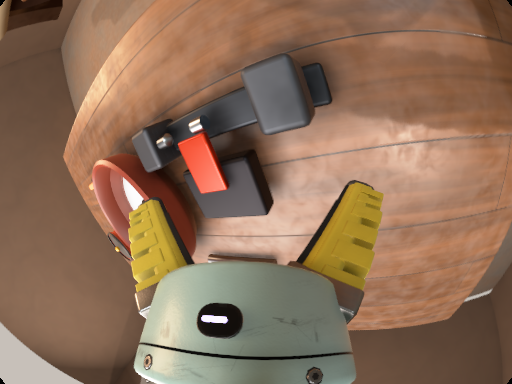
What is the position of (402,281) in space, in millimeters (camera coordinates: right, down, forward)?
(318, 194, 295)

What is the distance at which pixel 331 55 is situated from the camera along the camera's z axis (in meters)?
0.167

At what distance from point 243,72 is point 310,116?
71 mm

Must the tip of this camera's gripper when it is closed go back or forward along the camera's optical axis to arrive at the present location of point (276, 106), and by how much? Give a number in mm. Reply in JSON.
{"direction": "forward", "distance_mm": 33}

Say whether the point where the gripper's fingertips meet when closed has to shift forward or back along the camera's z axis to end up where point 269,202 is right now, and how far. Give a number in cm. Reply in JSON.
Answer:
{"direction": "forward", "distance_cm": 14.7}

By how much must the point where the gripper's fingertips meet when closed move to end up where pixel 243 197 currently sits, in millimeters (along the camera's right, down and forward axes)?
(-15, -3, 138)

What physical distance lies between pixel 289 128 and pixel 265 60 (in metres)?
0.064

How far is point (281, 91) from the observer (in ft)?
0.467

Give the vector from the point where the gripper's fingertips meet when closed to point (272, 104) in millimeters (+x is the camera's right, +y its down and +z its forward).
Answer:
(16, -86, 33)

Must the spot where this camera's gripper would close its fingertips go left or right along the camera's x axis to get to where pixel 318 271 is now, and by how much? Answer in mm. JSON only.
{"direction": "right", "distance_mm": 23}

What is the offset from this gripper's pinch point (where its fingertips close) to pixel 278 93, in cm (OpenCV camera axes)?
(2.1, -9.3, 2.6)

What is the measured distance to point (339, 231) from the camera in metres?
0.071

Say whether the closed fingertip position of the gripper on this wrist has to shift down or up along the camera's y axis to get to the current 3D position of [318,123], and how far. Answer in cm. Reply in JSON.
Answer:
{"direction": "up", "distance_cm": 9.6}

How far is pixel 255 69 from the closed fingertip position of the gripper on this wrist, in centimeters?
11.7

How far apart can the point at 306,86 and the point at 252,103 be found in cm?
6.0

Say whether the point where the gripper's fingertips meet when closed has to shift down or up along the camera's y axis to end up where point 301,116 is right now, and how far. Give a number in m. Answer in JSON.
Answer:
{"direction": "up", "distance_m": 0.074}

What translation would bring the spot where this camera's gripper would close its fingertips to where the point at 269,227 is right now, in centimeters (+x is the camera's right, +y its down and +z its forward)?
(2.7, 5.4, 22.4)

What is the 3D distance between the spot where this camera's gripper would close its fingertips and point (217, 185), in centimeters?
13.5

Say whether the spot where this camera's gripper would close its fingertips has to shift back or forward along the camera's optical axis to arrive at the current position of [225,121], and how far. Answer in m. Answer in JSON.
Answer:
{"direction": "forward", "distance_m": 0.117}

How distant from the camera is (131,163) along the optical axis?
303 mm
